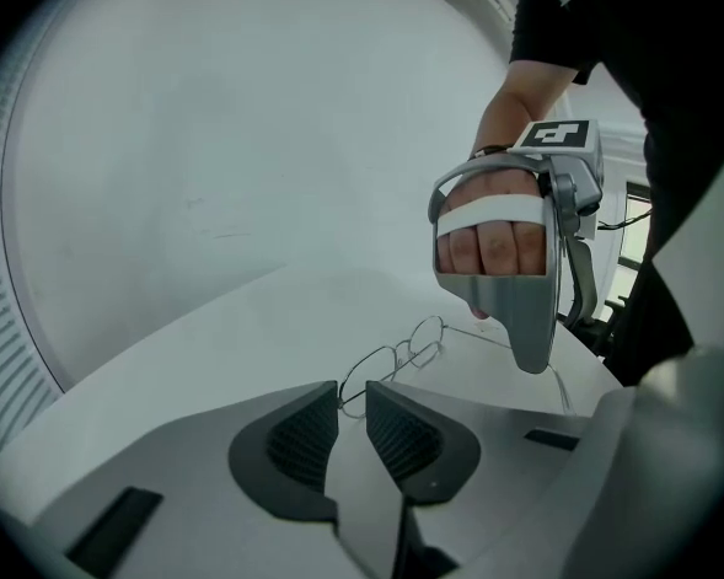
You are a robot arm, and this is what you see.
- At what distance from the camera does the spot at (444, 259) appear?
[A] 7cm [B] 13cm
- [B]
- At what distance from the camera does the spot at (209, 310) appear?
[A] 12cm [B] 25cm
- [B]
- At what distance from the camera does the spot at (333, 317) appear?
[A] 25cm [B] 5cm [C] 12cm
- [A]
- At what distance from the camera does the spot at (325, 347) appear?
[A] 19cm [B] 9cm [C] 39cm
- [A]
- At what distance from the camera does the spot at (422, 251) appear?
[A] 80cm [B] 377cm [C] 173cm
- [A]
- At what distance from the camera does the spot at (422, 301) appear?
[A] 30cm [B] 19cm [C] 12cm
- [A]
